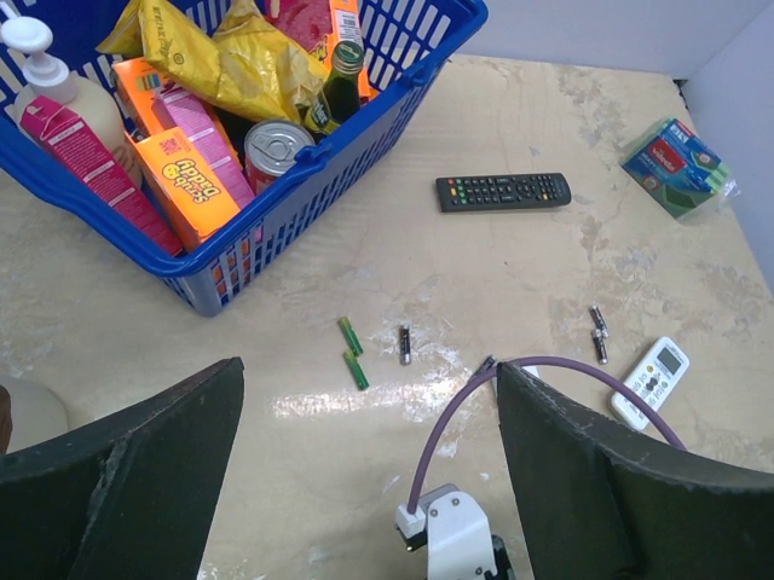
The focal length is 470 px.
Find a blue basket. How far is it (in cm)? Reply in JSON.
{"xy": [413, 35], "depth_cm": 49.8}
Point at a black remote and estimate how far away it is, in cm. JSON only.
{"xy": [533, 190], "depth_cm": 62.0}
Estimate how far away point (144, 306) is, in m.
0.465
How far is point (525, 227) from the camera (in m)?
0.624
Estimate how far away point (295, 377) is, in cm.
47.8
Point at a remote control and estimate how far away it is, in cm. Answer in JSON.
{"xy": [662, 367], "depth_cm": 57.0}
